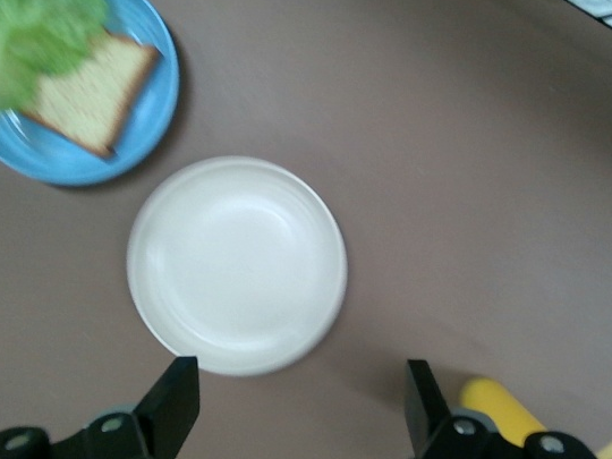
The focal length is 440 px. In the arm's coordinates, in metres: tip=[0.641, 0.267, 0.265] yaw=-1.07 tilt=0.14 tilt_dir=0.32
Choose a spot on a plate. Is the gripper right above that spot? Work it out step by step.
Plate: at (236, 253)
Where the gripper would land: (313, 283)
Gap right in the image ≈ -0.074 m
Gap up in the image ≈ 0.029 m
Image right, in the arm's axes = (cos(yaw), sin(yaw)) = (cos(-1.07), sin(-1.07)) = (0.480, -0.877)
Image up, in the arm's axes = (-sin(yaw), cos(yaw)) = (0.877, 0.480)
Move = gap right × image right + gap up × image up = -0.074 × (0.480, -0.877) + 0.029 × (0.877, 0.480) = (-0.010, 0.079) m
Target = tip + move = (0.641, 0.267) + (-0.010, 0.079) = (0.631, 0.346) m
Distance to move = √((-0.010)² + 0.079²) = 0.080 m
Lined up (within 0.02 m)? 0.080 ≥ 0.02, so no
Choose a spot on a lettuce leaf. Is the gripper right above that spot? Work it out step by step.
Lettuce leaf: at (40, 7)
Where the gripper would land: (313, 283)
Gap right in the image ≈ -0.234 m
Gap up in the image ≈ 0.247 m
Image right, in the arm's axes = (cos(yaw), sin(yaw)) = (cos(-1.07), sin(-1.07)) = (0.480, -0.877)
Image up, in the arm's axes = (-sin(yaw), cos(yaw)) = (0.877, 0.480)
Move = gap right × image right + gap up × image up = -0.234 × (0.480, -0.877) + 0.247 × (0.877, 0.480) = (0.104, 0.324) m
Target = tip + move = (0.641, 0.267) + (0.104, 0.324) = (0.745, 0.591) m
Distance to move = √(0.104² + 0.324²) = 0.340 m
Lined up (within 0.02 m)? 0.340 ≥ 0.02, so no
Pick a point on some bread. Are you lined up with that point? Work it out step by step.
Bread: at (85, 103)
Where the gripper would land: (313, 283)
Gap right in the image ≈ -0.209 m
Gap up in the image ≈ 0.170 m
Image right, in the arm's axes = (cos(yaw), sin(yaw)) = (cos(-1.07), sin(-1.07)) = (0.480, -0.877)
Image up, in the arm's axes = (-sin(yaw), cos(yaw)) = (0.877, 0.480)
Move = gap right × image right + gap up × image up = -0.209 × (0.480, -0.877) + 0.170 × (0.877, 0.480) = (0.049, 0.265) m
Target = tip + move = (0.641, 0.267) + (0.049, 0.265) = (0.690, 0.532) m
Distance to move = √(0.049² + 0.265²) = 0.269 m
Lined up (within 0.02 m)? 0.269 ≥ 0.02, so no
